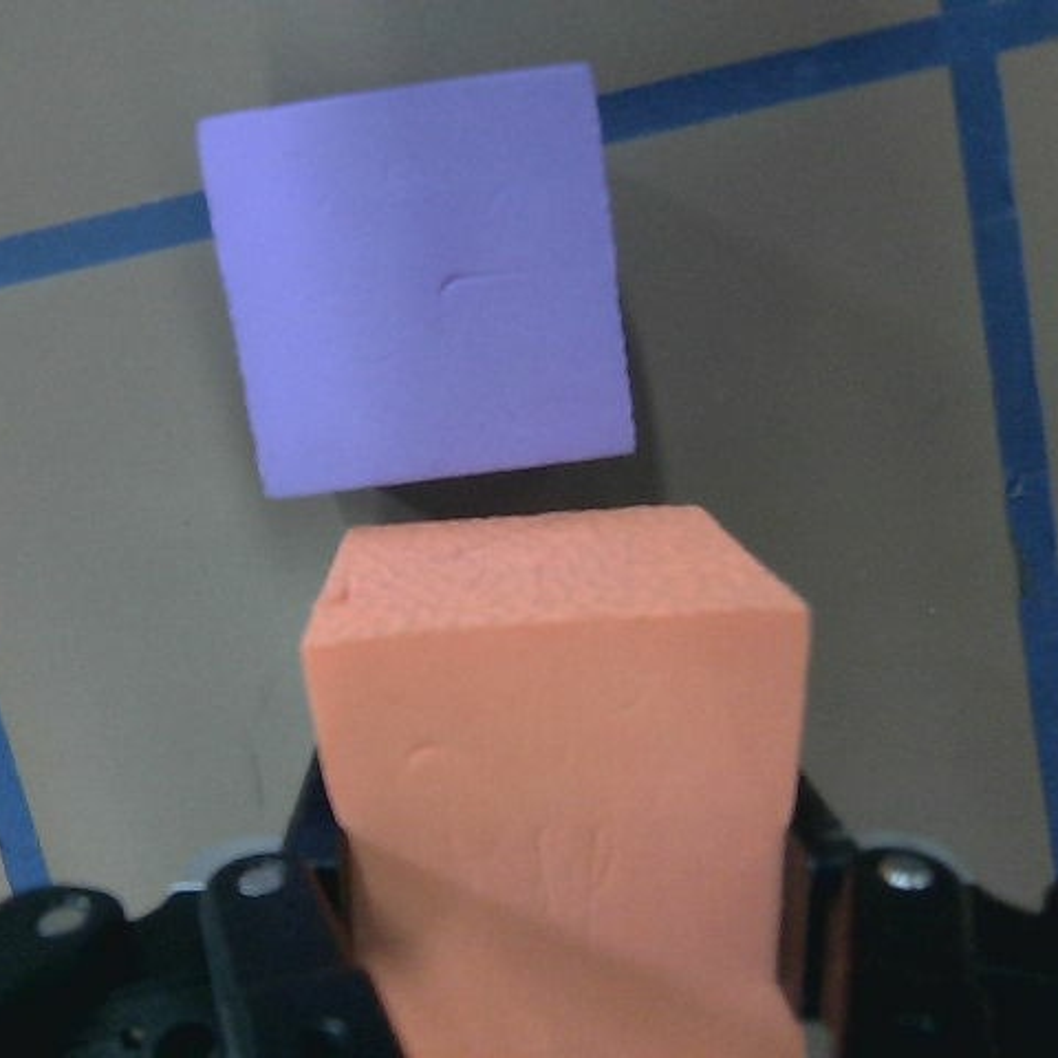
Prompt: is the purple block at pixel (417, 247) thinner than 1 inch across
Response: no

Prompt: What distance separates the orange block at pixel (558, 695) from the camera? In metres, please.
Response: 0.115 metres

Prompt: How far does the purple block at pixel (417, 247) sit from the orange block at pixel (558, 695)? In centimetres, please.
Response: 7.8 centimetres

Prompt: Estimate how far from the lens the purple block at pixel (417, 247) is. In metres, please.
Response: 0.159 metres

